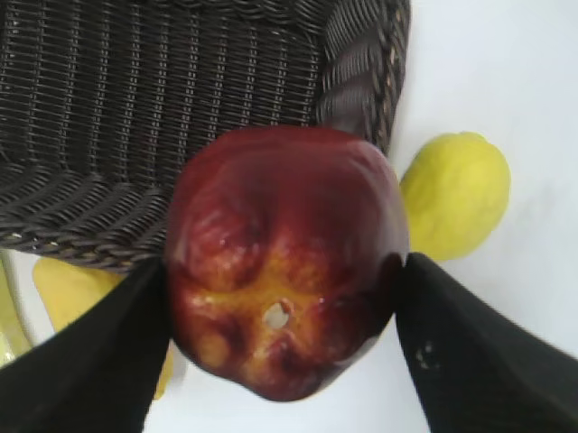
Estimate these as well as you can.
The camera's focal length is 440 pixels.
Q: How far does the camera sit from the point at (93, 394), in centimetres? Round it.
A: 7 centimeters.
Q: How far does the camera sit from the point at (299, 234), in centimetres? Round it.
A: 9 centimeters.
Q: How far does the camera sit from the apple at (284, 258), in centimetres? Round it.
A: 9 centimeters.
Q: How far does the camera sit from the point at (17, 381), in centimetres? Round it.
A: 7 centimeters.
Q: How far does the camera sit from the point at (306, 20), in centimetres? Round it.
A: 28 centimeters.
